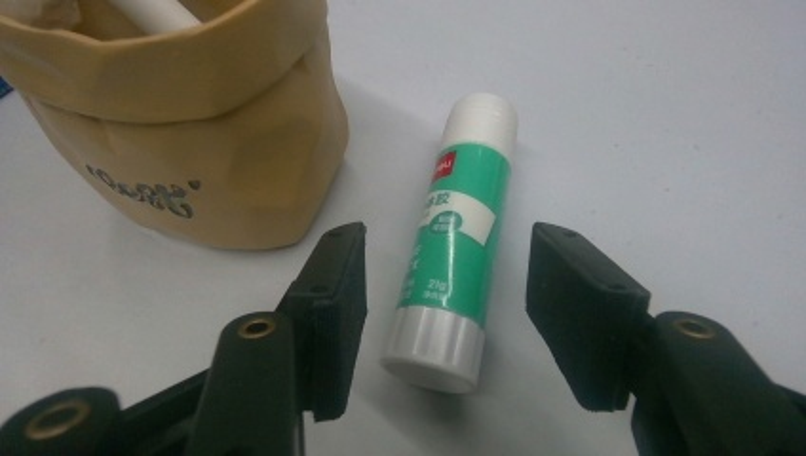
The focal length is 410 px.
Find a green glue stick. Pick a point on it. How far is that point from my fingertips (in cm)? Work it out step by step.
Where the fingertips would meet: pixel (436, 252), depth ~ 11.2 cm
Green glue stick: pixel (453, 255), depth ~ 10.9 cm
Ahead = object depth - fingertip depth = 10.9 - 11.2 = -0.3 cm
Right of the fingertips ~ 0.4 cm
Down from the fingertips ~ 0.1 cm
Straight-line distance = sqrt(ahead**2 + right**2 + down**2) = sqrt((-0.3)**2 + 0.4**2 + 0.1**2) = 0.5 cm
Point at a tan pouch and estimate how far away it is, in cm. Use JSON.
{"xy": [189, 122], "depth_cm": 8.8}
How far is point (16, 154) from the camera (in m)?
0.16
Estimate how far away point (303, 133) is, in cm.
11.0
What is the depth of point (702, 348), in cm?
6.0
